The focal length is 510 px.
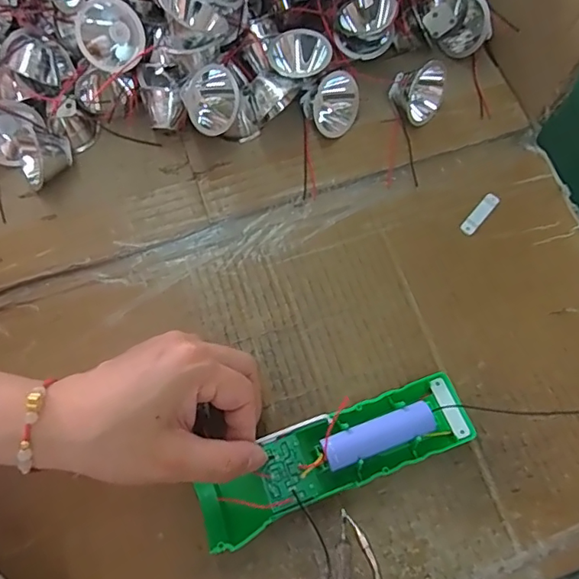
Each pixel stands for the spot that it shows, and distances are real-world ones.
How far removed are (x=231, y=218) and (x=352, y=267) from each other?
0.091 metres

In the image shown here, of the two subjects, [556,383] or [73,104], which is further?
[73,104]

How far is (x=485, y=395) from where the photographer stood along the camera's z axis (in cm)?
31.4

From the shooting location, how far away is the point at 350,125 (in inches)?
14.64

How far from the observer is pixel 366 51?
37.7 centimetres

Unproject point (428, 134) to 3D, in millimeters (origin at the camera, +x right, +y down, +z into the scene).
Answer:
(101, -113, 370)

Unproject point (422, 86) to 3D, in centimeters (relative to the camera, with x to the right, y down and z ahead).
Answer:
(9.4, -14.3, 36.0)

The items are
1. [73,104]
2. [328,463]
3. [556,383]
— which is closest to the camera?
[328,463]

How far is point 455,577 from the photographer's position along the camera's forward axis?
0.282 m

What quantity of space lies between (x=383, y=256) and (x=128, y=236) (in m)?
0.173

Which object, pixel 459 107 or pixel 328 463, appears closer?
pixel 328 463

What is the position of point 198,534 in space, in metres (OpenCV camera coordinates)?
(-0.052, 0.140, 0.291)

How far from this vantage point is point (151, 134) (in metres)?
0.371

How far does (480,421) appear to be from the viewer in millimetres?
311

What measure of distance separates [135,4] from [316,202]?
17.6 centimetres

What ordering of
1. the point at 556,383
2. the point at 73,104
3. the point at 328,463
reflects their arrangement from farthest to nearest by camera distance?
the point at 73,104, the point at 556,383, the point at 328,463

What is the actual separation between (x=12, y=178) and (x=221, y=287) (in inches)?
6.48

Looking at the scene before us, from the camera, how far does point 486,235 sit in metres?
0.351

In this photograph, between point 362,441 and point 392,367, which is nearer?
point 362,441

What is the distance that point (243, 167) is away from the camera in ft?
1.200

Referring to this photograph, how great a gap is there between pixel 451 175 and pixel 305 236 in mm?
115

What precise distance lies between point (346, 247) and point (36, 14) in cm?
27.2

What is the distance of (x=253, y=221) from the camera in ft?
1.168
